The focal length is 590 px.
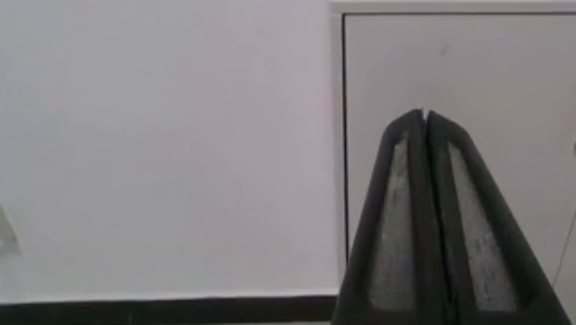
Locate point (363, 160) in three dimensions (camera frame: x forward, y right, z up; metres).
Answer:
(0.495, 0.065, 0.002)

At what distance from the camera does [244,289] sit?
0.994 meters

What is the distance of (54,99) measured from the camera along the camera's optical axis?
0.786 meters

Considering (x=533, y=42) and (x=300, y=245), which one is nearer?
(x=533, y=42)

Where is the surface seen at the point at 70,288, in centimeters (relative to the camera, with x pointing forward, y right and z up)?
(100.7, -34.2, -20.1)

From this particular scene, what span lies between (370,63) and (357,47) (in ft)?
0.054

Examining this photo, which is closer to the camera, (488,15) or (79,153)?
(488,15)

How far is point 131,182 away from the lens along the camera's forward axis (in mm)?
864

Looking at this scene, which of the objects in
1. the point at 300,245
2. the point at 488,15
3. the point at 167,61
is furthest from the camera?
the point at 300,245

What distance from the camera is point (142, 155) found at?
0.833m

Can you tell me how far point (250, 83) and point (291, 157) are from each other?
0.125 m

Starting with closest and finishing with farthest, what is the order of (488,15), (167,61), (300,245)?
(488,15) → (167,61) → (300,245)

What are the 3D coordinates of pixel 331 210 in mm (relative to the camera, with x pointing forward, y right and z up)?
(878, 66, -72)

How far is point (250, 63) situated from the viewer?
73.7 cm

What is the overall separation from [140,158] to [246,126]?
0.156 m

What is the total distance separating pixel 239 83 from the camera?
755 mm

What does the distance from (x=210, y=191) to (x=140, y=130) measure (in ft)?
0.432

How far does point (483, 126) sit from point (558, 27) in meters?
0.100

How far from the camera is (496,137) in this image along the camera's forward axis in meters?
0.481

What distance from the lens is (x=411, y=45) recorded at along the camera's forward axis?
0.431 metres

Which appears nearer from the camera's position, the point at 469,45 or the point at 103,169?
the point at 469,45

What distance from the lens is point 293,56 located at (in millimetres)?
727

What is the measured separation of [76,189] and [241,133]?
0.256m
